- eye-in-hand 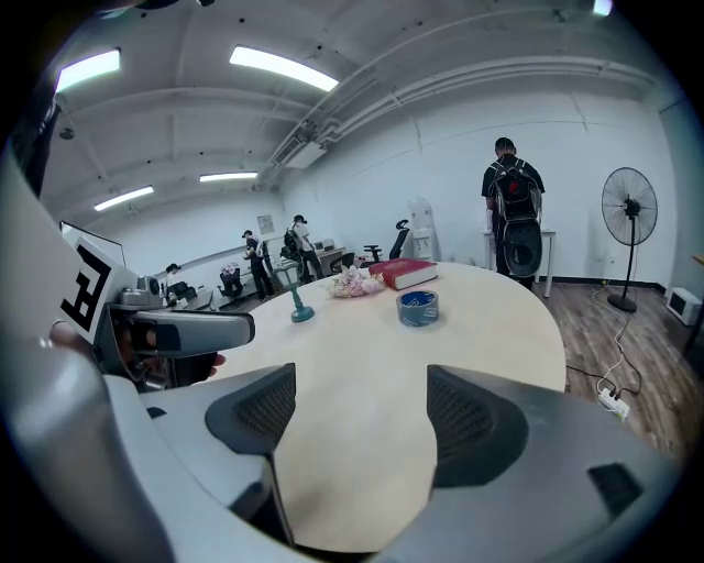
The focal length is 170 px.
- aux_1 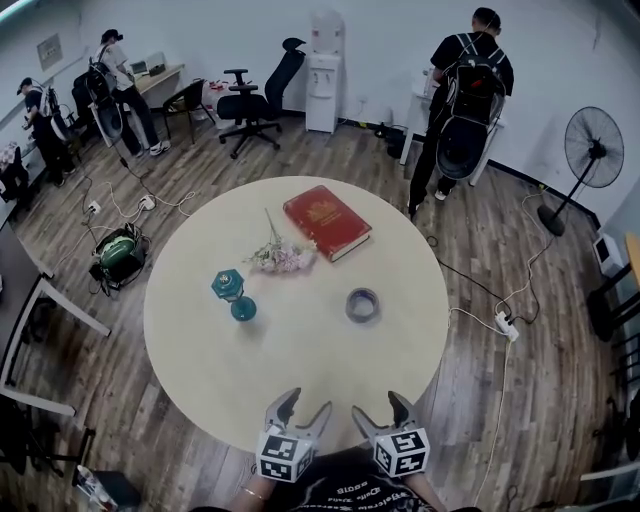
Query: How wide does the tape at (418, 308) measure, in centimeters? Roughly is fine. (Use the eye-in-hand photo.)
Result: 8 centimeters
